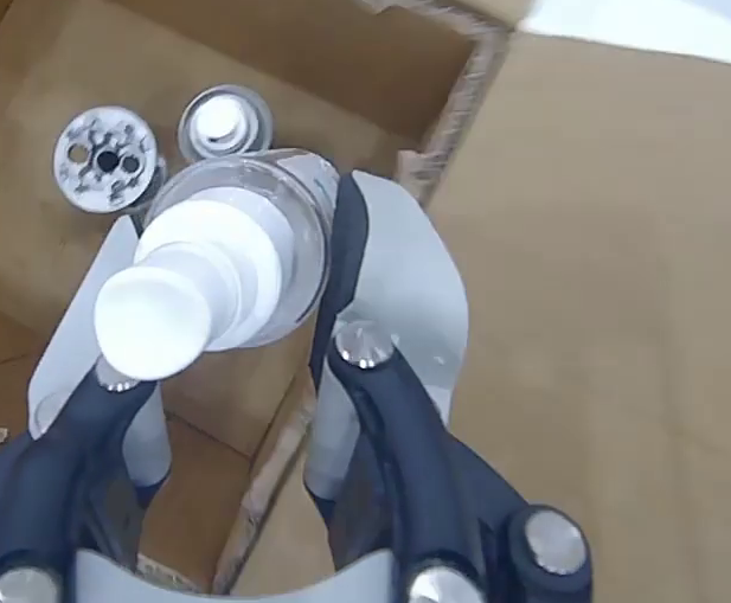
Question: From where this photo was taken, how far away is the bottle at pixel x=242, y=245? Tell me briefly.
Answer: Roughly 94 mm.

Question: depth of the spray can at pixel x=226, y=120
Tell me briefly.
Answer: Estimated at 242 mm.

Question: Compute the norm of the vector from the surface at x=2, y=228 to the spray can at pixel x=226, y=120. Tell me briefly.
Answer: About 202 mm.

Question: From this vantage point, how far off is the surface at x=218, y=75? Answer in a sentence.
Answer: Its depth is about 344 mm.

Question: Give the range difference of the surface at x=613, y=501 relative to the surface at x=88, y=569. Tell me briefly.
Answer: By about 128 mm.

